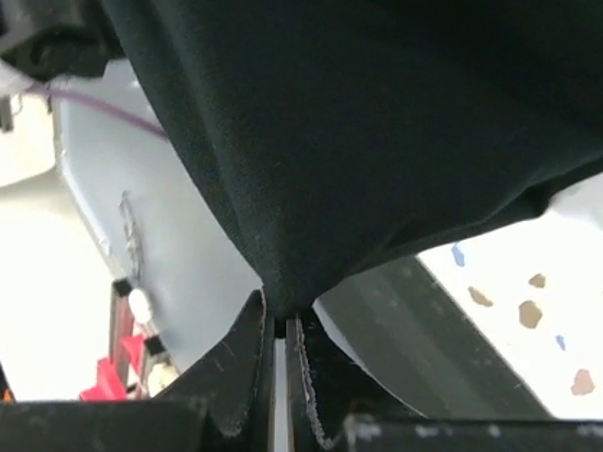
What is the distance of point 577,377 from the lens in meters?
0.283

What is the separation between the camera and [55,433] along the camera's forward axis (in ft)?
0.105

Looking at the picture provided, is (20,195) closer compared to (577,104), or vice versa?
(577,104)

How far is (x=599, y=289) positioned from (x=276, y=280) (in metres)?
0.195

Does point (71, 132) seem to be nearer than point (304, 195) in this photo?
No

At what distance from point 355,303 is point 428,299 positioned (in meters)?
0.074

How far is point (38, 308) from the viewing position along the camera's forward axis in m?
2.228

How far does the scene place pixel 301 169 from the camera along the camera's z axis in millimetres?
136

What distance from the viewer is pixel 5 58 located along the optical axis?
1.357 feet

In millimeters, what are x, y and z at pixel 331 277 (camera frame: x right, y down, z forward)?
(7, 12, 133)

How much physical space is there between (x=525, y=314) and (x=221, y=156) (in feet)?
0.722

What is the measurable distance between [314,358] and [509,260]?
22.8 cm

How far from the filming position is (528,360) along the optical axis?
304 millimetres

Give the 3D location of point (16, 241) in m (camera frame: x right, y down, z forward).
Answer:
(-1.255, 0.070, 2.463)

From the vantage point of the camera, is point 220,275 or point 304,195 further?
point 220,275

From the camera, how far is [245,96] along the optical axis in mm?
136

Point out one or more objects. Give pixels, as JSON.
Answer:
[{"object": "black cloth", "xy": [392, 48]}]

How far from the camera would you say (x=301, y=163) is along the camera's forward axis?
0.136m
